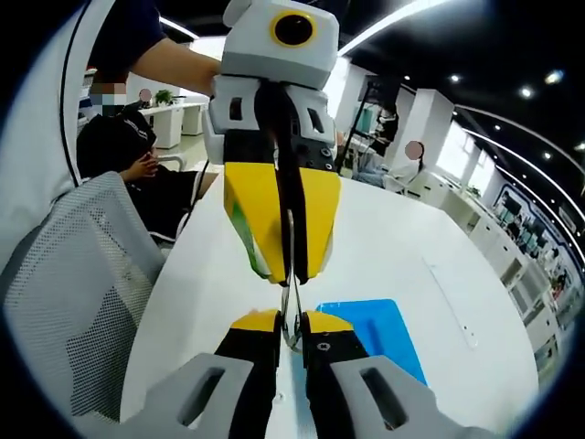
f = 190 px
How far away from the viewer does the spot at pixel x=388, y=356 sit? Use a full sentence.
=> Along the camera's viewing axis, the spot at pixel x=388, y=356 is 199 mm out.
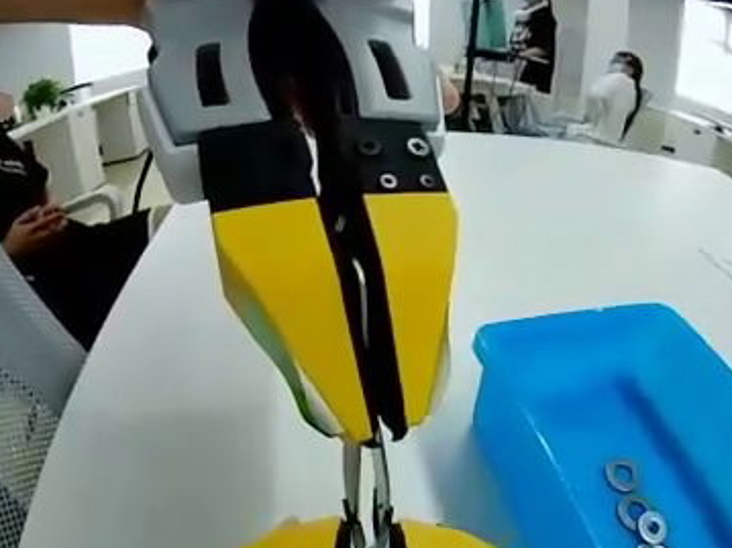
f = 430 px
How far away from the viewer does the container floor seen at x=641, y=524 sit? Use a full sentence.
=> Along the camera's viewing axis, the container floor seen at x=641, y=524 is 131 mm out.
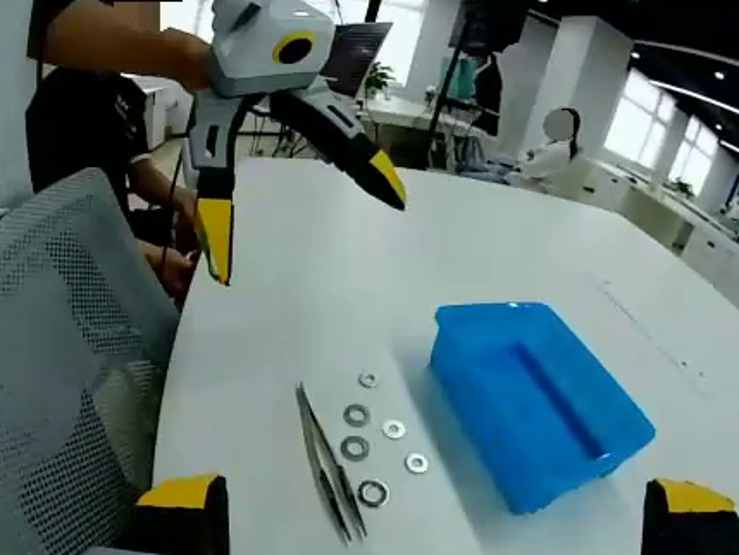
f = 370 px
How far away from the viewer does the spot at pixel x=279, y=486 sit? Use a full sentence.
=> Along the camera's viewing axis, the spot at pixel x=279, y=486 is 191 mm out.
